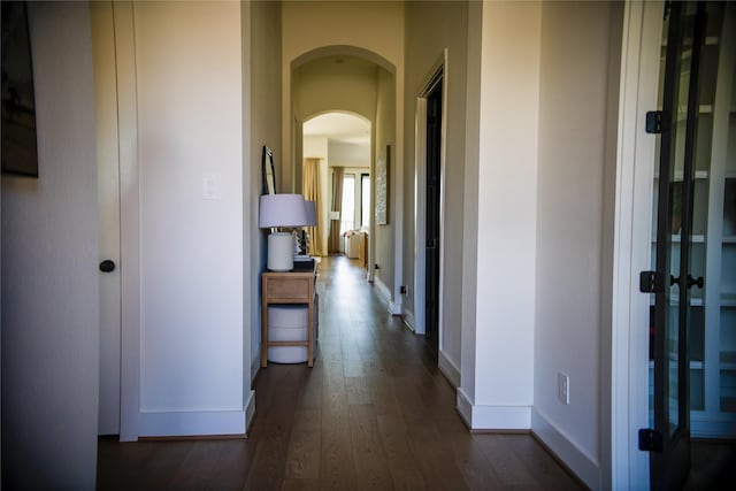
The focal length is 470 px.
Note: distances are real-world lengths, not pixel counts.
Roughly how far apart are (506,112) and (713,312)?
125 centimetres

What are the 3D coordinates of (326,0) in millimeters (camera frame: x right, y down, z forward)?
(-448, -2612, 5051)

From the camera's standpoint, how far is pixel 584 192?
193 centimetres

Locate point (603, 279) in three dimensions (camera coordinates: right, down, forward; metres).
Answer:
(0.89, 0.13, 1.80)

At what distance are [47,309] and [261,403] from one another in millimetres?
1948

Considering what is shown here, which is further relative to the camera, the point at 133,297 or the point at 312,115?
the point at 312,115

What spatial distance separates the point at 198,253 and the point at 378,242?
5.07 metres

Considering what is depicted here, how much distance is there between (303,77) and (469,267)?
6.04 meters

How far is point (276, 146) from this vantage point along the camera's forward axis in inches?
179

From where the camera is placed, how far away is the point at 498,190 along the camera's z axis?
236 cm

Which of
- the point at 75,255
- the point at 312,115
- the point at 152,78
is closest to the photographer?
the point at 75,255

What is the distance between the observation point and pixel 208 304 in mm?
2324

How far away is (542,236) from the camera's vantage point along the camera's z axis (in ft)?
7.56

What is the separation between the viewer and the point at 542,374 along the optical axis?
2.32 meters

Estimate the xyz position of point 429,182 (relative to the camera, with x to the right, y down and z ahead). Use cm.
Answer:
(57, -59, 442)

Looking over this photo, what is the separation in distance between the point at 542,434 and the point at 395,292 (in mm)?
3178

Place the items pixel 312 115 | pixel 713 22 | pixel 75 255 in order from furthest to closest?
1. pixel 312 115
2. pixel 713 22
3. pixel 75 255

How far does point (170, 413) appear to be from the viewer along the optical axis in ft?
7.60

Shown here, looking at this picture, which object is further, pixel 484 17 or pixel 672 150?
pixel 484 17

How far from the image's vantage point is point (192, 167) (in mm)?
2283

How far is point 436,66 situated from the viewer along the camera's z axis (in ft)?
12.1

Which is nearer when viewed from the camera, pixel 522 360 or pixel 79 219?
pixel 79 219

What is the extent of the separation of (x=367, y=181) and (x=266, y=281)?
38.4ft
